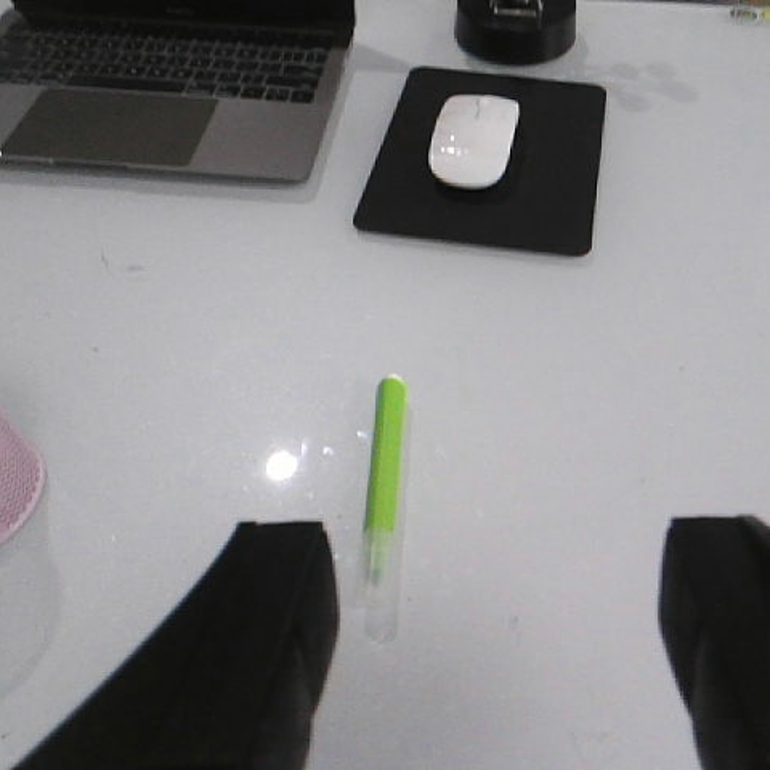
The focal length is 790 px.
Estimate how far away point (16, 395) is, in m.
0.446
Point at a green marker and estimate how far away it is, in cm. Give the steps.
Position in the image: (390, 416)
Edges: (378, 637), (389, 377)
Span in pixels = sqrt((389 - 378)^2 + (637 - 377)^2) = 260 px
True span: about 13.9 cm
Distance = focal length * true span / span in pixels = 790 * 13.9 / 260 = 42.2 cm
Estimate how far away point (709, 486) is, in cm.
42.1
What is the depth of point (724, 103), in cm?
64.4
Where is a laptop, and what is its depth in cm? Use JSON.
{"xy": [183, 87], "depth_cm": 61.9}
